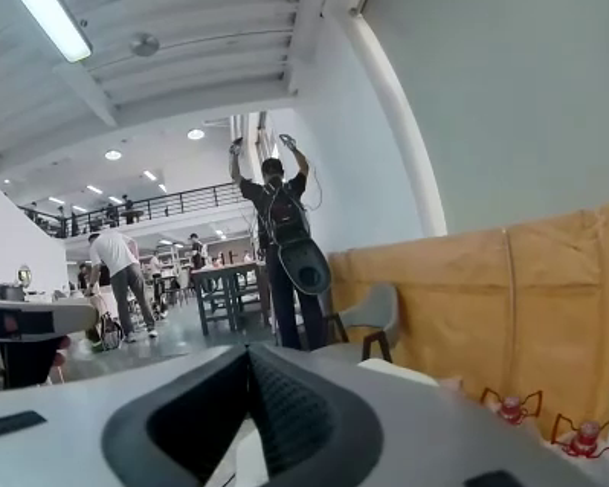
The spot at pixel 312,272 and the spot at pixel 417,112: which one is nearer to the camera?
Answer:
the spot at pixel 417,112
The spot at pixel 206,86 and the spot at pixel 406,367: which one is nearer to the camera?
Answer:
the spot at pixel 406,367
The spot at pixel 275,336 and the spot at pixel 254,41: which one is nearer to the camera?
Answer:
the spot at pixel 254,41
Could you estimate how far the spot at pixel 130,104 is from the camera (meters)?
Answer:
approx. 1.69 m
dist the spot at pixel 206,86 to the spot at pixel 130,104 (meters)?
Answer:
approx. 0.84 m
